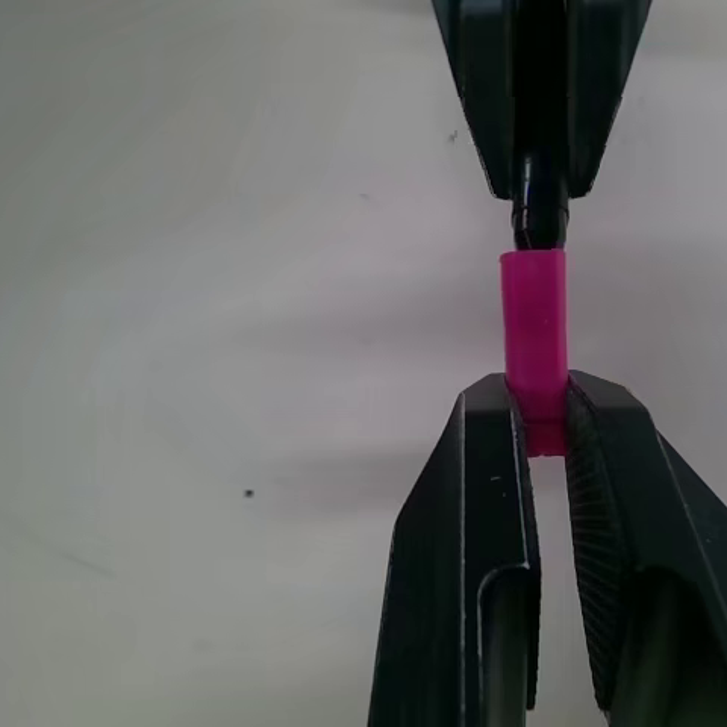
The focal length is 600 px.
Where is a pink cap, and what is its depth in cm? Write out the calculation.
Location: (535, 335)
Edges: (532, 251), (538, 455)
Size in pixels = √((538 − 532)² + (455 − 251)²) = 204 px
Real size ≈ 3.1 cm
Depth = focal length × real size / size in pixels = 600 × 3.1 / 204 = 9.1 cm
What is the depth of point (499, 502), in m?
0.064
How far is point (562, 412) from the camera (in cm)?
9.1
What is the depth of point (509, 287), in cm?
9.1
